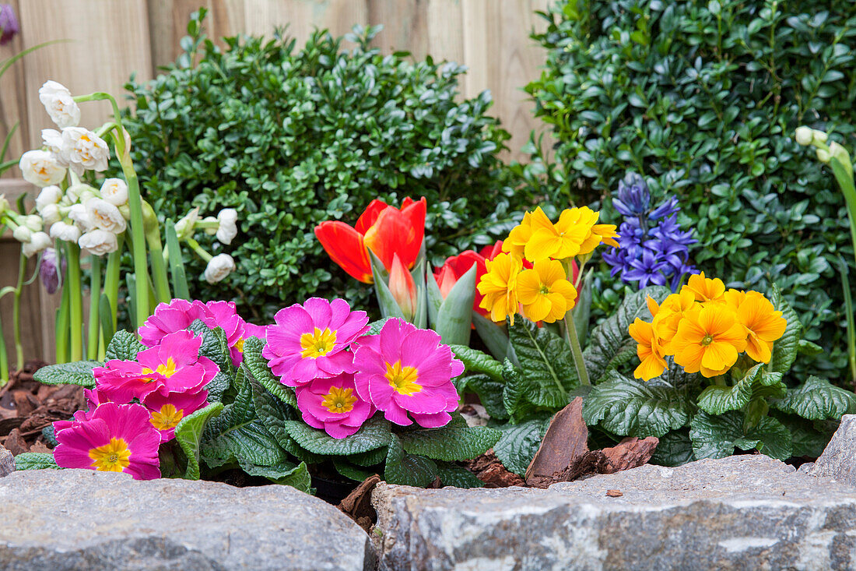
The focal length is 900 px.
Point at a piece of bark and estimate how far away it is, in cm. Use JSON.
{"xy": [559, 444], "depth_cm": 52.1}
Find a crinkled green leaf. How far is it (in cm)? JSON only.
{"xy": [636, 407], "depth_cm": 54.7}
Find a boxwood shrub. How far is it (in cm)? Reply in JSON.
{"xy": [313, 155], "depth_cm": 76.2}
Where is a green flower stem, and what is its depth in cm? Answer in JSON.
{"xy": [573, 334], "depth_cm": 57.4}
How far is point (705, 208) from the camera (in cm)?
73.2
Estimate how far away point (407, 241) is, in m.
0.635
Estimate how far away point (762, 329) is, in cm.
52.7
